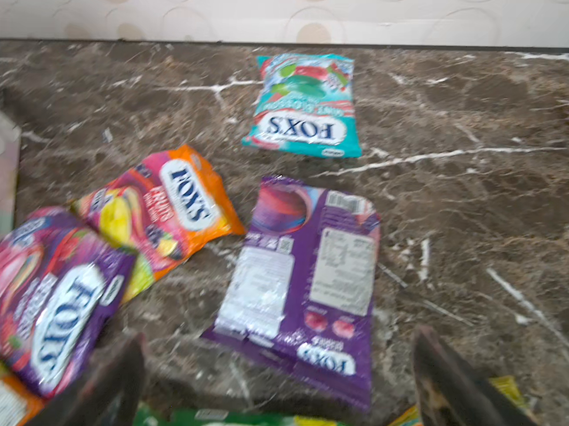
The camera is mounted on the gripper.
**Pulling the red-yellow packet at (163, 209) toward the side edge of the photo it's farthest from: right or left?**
right

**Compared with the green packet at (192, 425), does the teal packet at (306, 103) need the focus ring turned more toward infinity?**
yes

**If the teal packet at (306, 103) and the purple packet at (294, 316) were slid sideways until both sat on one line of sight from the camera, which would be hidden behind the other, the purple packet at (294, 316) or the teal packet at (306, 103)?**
the teal packet

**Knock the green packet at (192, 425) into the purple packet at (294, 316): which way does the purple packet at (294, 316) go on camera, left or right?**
right

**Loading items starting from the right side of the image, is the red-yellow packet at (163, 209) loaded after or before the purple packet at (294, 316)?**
after

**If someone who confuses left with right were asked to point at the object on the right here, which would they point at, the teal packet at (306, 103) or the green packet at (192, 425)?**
the green packet

